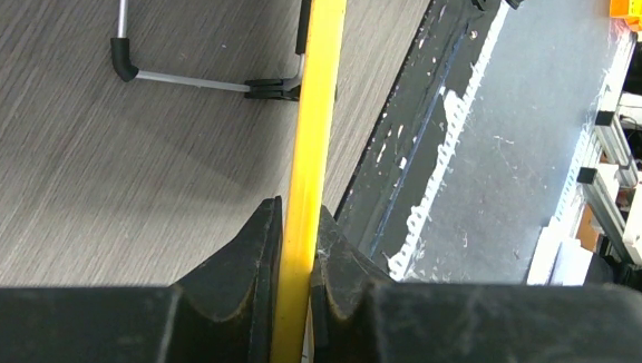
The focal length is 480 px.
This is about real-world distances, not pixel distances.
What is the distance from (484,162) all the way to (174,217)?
417mm

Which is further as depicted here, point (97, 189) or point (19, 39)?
point (97, 189)

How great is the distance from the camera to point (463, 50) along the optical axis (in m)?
0.537

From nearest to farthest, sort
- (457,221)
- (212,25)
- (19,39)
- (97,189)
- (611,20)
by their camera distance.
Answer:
(19,39), (97,189), (212,25), (457,221), (611,20)

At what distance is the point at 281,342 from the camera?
0.094 metres

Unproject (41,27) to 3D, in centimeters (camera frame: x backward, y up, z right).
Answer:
(-24.7, 8.3, -15.1)

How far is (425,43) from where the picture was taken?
0.488 m

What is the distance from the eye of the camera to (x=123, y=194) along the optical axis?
29.5 cm

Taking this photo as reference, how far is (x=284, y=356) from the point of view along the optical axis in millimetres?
94

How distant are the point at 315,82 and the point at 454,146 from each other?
48.6cm

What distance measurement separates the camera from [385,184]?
47.7cm

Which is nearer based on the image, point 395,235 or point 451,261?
point 395,235

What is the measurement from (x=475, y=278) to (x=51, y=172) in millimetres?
527

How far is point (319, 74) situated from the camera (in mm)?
91

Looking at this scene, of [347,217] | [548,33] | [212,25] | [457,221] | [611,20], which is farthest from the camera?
[611,20]

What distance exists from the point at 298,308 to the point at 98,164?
22.9 centimetres

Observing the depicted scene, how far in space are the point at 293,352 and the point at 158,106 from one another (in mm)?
243

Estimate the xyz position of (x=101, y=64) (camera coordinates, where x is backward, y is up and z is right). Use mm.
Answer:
(-272, 69, -128)

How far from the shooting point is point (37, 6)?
0.243 m

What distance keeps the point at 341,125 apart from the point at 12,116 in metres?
0.254

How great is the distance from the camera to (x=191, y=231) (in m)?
0.333

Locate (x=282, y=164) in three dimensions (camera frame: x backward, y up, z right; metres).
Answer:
(-0.381, 0.014, -0.031)

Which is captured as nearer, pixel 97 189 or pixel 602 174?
pixel 97 189
